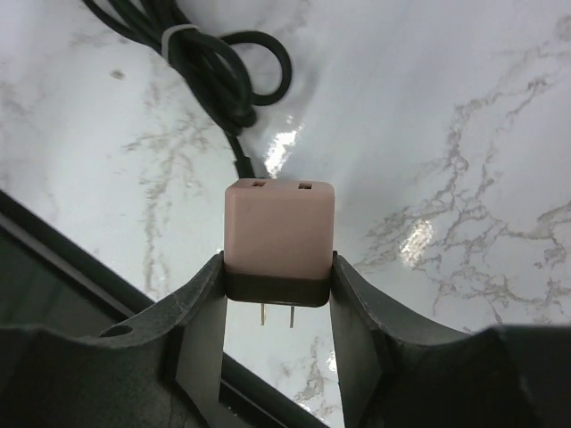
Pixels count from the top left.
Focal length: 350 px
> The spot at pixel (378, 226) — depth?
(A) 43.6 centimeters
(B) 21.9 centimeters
(B)
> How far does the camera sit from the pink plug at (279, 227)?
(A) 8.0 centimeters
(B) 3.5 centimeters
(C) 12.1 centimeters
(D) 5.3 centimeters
(C)
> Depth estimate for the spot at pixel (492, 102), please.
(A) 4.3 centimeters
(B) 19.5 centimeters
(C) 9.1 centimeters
(B)
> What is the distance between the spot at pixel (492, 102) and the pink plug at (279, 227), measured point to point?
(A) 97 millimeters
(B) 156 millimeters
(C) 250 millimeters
(B)
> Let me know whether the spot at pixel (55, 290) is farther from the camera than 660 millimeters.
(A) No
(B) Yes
(A)
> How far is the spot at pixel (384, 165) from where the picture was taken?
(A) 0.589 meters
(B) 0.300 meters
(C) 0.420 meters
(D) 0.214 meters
(D)
